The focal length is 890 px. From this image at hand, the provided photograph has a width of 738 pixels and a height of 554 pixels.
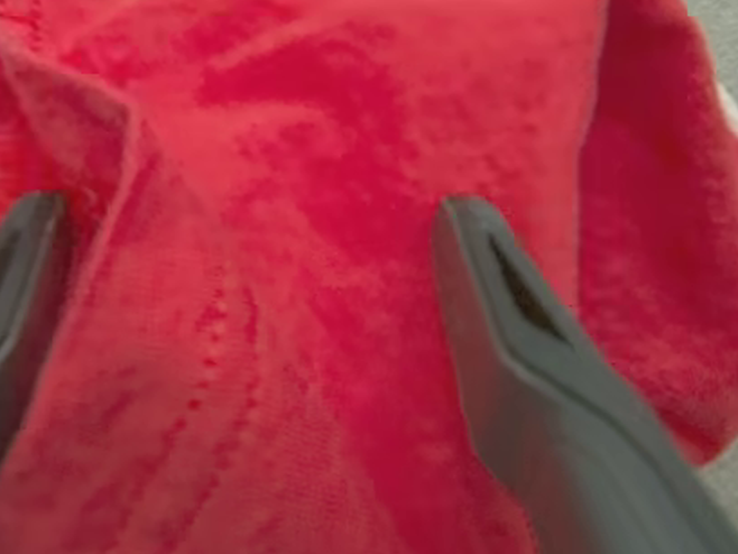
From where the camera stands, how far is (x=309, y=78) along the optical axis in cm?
11.1

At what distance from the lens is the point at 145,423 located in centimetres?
8.7

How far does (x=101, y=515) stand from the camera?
87 mm

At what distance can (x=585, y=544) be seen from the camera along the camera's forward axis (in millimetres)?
74

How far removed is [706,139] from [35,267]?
94mm

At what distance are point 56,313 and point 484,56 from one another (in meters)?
0.061

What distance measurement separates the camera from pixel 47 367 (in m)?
0.083

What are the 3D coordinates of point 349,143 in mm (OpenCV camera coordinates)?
(-3, -17, 109)

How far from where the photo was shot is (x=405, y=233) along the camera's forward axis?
0.108 meters

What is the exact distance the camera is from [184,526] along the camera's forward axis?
0.089 m

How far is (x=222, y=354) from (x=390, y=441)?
0.024 metres

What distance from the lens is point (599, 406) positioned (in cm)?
8.1

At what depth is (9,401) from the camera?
3.14 inches

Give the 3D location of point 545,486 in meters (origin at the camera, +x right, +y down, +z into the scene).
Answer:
(0.015, 0.018, 0.081)

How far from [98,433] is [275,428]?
0.018 metres

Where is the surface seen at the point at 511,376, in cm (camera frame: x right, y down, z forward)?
(1.3, 0.9, 8.5)
